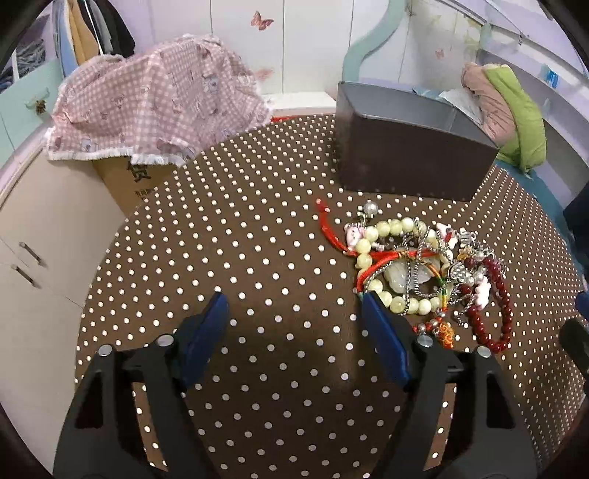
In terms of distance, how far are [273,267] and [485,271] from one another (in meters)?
0.156

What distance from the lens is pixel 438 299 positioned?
0.375 feet

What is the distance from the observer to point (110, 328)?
107 millimetres

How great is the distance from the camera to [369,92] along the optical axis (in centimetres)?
18.6

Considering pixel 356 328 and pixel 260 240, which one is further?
pixel 260 240

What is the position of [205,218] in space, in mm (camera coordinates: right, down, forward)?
(-70, -15, 168)

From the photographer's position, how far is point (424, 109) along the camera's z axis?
190mm

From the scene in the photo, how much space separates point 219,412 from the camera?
87mm

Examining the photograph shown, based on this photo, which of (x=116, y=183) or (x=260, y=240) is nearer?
(x=260, y=240)

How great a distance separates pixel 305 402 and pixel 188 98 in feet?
2.732

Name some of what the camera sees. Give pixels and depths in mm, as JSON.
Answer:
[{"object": "open dark grey box", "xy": [405, 158], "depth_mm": 150}, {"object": "pink checked cloth", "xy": [155, 107], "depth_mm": 456}, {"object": "brown polka-dot table", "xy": [258, 228], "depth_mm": 159}]

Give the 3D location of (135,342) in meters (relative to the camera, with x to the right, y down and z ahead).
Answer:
(-0.100, 0.066, 0.105)

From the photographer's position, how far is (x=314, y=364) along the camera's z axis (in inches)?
4.13

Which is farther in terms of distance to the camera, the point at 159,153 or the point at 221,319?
the point at 159,153

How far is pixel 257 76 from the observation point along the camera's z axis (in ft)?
3.559

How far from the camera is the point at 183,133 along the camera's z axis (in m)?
0.567

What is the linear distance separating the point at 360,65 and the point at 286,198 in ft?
4.697

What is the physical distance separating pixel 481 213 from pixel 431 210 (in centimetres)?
7.1
